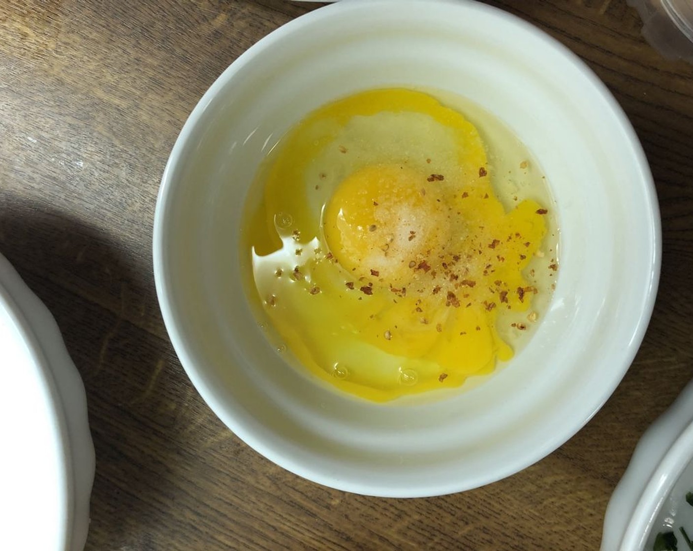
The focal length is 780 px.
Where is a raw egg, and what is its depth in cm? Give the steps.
Position in the image: (391, 247)
Edges: (332, 103), (446, 385)
Size in pixels = √((446 - 332)² + (385 - 103)²) = 304 px
Real size ≈ 9.0 cm
Distance from the camera = focal length · real size / size in pixels = 780 · 9.0 / 304 = 23.1 cm
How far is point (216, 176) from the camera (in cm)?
21.2
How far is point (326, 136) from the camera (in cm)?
23.0
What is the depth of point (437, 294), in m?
0.233
